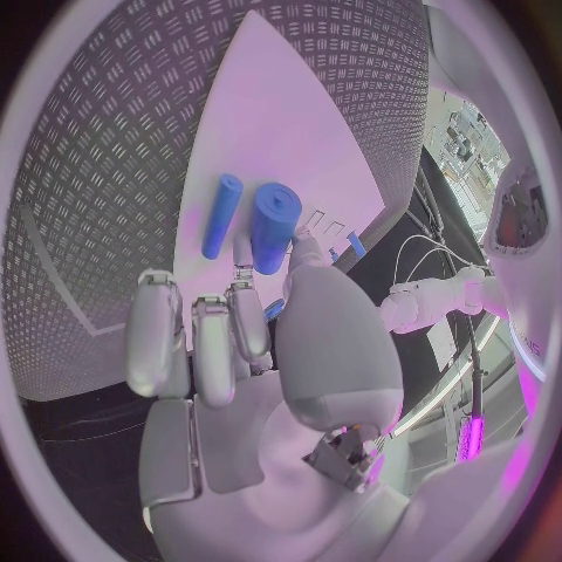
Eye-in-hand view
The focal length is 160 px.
Going straight from the thin blue cylinder located at x=221, y=216 to the board located at x=293, y=117 covers 66 mm.
The real-world length of the thin blue cylinder located at x=221, y=216 comes to approximately 50 mm.
A gripper closing on the thin blue cylinder located at x=221, y=216 needs an opening of about 13 mm.
